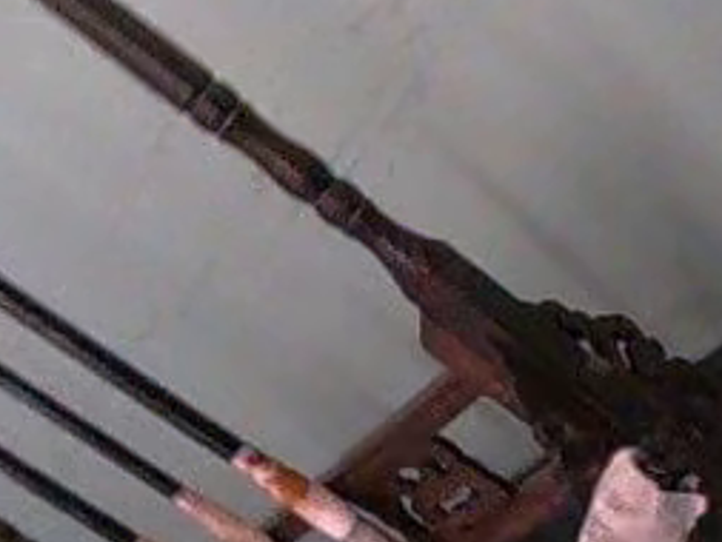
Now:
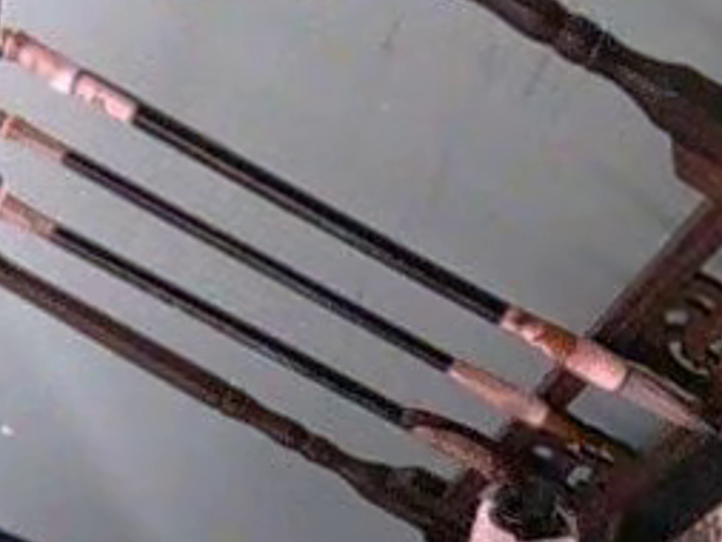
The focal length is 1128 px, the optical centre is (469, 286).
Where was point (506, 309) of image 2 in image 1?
[239, 447]
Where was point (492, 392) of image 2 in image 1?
[216, 522]
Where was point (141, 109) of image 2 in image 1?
out of view
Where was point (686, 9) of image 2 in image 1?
[459, 161]
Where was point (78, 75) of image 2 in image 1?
out of view
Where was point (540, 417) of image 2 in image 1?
out of view
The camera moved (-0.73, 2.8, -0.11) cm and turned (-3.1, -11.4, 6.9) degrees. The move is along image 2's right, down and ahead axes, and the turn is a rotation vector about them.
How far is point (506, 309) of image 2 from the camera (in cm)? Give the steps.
Match in image 1: (239, 447)
Lens distortion: small
Without the rotation = (239, 447) rotated by (3.1, 11.4, -6.9) degrees = (484, 395)
Shift in y = 395 - 309 = 86 px
Pixels from centre = 395 - 286 = 109 px
Depth = (focal length × move down - pixels from centre × move ahead) / shift = (1128 × 2.8 - 109 × (-0.11)) / 86 = (3158.4 - (-11.99)) / 86 = 3170.39 / 86 = 36.9 cm
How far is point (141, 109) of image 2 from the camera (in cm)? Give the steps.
Match in image 1: out of view, so can't triangulate
Depth ≈ 35.9 cm
